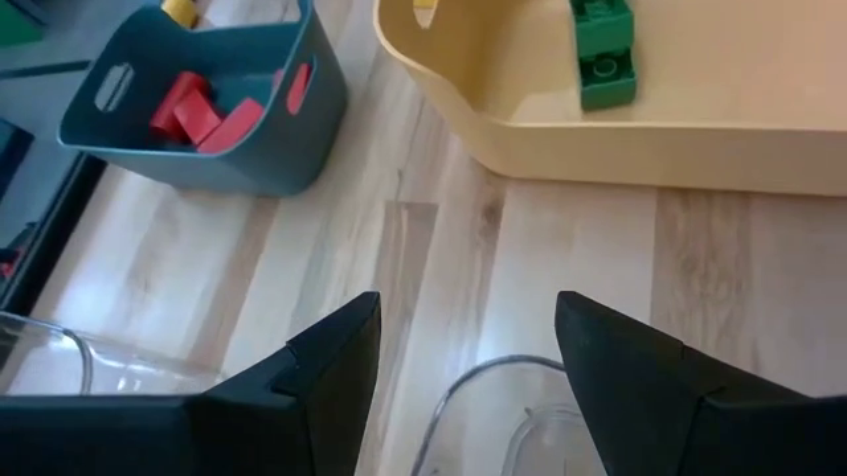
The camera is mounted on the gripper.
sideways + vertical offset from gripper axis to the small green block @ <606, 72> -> 10.1 centimeters to the right, 6.4 centimeters up
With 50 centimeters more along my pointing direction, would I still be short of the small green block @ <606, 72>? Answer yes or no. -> No
